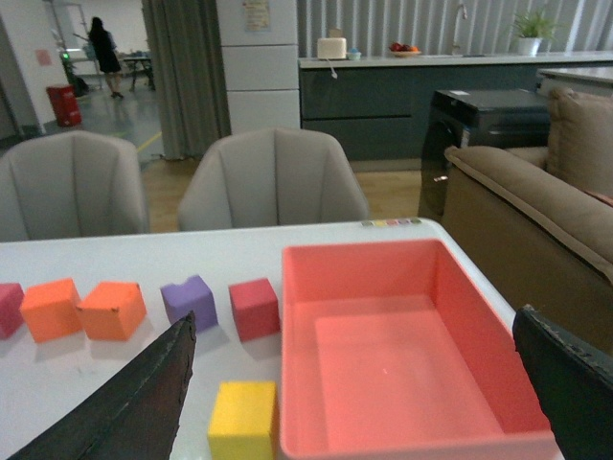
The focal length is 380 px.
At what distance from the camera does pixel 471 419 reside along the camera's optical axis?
0.428m

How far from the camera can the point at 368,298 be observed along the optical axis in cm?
62.2

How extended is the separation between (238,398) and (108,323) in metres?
0.260

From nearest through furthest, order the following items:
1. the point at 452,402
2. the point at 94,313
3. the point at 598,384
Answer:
the point at 598,384
the point at 452,402
the point at 94,313

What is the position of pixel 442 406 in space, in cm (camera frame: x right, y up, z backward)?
(15.9, -20.2, -44.4)

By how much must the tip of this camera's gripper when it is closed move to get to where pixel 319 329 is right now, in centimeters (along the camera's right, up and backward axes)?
(1.0, -11.7, -46.4)

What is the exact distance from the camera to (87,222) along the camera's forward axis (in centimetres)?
105.0

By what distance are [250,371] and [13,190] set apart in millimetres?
904

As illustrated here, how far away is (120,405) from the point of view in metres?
0.068

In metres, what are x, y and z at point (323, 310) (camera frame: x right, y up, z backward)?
(0.025, -0.118, -0.600)

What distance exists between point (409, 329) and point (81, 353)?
46.9 cm

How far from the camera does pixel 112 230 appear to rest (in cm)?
101.8

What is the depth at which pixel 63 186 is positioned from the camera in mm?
1035

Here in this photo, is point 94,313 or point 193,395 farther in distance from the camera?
point 94,313

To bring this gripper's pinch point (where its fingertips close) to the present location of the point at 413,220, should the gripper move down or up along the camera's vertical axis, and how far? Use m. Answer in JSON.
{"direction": "up", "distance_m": 0.054}

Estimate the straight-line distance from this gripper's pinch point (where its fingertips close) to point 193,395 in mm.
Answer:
433

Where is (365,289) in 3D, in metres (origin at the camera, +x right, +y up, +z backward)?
(0.093, -0.089, -0.614)

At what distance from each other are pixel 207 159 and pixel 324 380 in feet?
2.314

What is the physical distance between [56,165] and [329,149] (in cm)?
74.0

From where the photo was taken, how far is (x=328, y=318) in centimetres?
58.4

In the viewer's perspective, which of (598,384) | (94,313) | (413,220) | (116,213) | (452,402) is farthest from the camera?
(116,213)

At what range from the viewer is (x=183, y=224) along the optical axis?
3.088ft

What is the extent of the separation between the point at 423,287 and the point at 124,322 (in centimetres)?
45.7

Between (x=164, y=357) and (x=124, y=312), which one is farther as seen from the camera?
(x=124, y=312)

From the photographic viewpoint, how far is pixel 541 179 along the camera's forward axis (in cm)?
127.0

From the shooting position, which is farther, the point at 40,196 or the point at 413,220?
the point at 40,196

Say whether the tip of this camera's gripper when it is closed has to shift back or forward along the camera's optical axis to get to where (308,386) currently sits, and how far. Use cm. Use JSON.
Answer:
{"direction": "forward", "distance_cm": 37.5}
